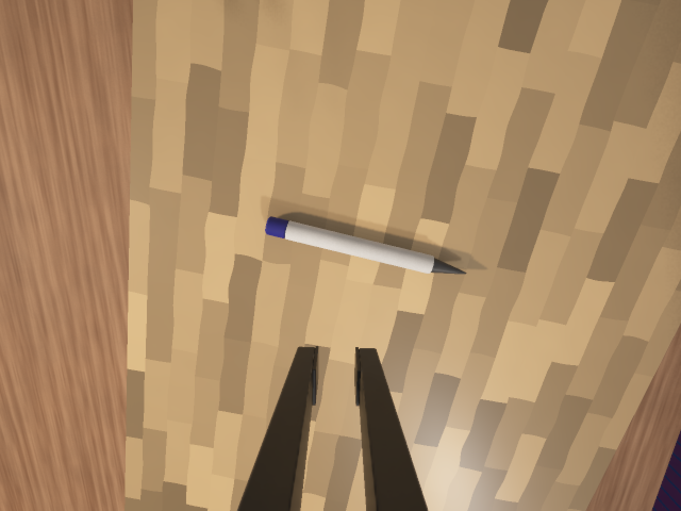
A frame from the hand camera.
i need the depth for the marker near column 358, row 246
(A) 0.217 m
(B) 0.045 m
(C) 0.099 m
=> A
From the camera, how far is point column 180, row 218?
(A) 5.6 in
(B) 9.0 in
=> B
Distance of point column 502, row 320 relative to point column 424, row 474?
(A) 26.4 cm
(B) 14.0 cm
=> B
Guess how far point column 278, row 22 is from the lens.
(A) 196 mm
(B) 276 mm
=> A
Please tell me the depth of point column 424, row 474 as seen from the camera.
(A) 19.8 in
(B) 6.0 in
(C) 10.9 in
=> C
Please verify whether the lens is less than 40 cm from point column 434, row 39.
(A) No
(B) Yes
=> B
